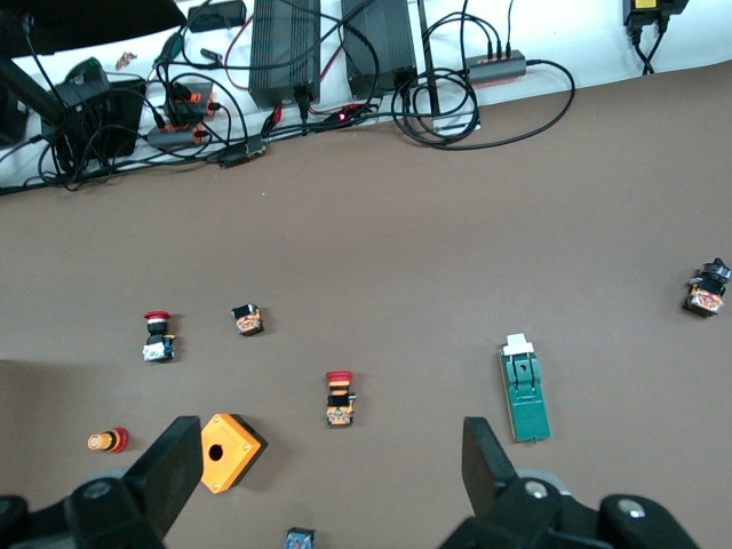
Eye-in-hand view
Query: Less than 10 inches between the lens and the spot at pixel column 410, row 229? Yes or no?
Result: no
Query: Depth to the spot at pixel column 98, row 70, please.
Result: 33.9 inches from the camera.
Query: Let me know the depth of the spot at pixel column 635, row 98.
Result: Maybe 27.9 inches.
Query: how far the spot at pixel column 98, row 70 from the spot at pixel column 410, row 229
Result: ~27.5 inches
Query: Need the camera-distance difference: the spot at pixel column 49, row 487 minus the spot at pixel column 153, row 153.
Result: Close to -5.9 inches.
